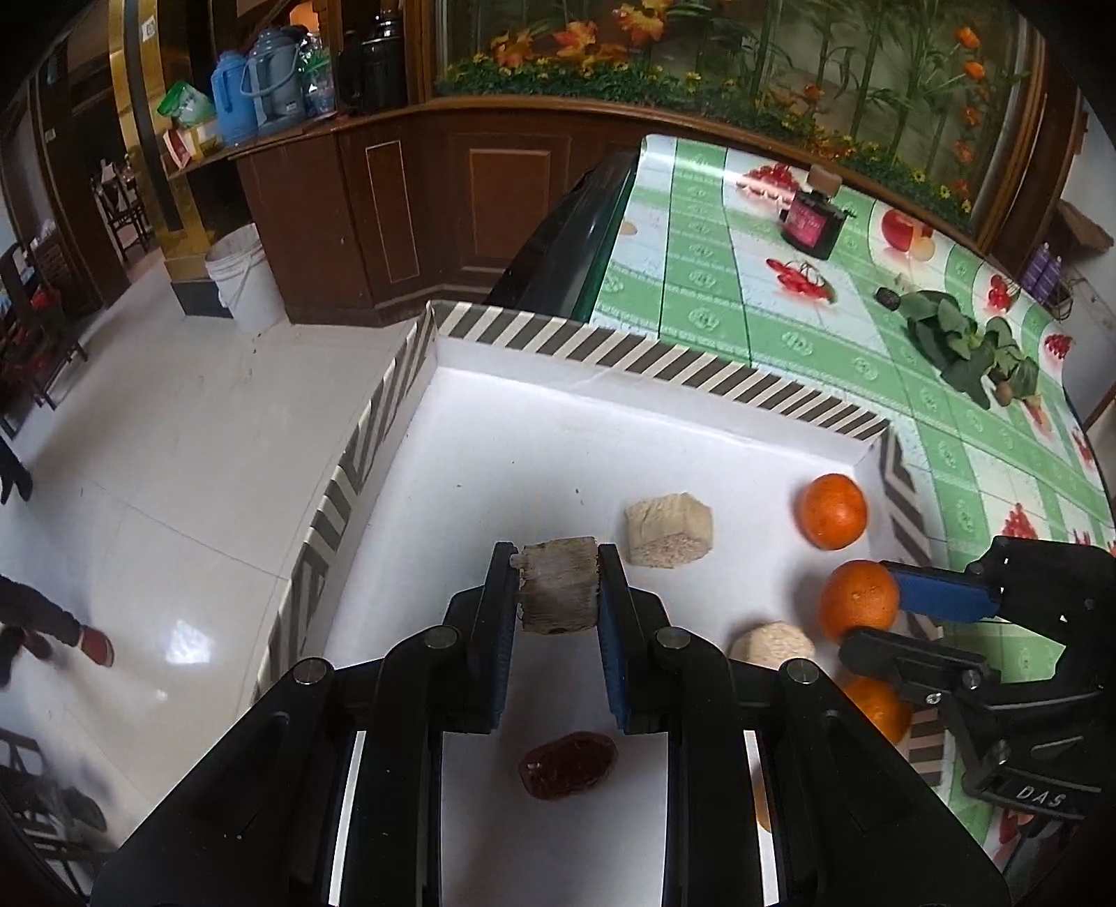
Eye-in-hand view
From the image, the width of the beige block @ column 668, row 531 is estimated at 2.9 cm.
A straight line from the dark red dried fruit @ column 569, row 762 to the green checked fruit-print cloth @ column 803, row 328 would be 29.3 cm long.
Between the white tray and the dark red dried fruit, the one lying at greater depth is the white tray.
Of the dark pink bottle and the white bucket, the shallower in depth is the dark pink bottle.
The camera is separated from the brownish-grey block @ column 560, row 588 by 10.7 cm.
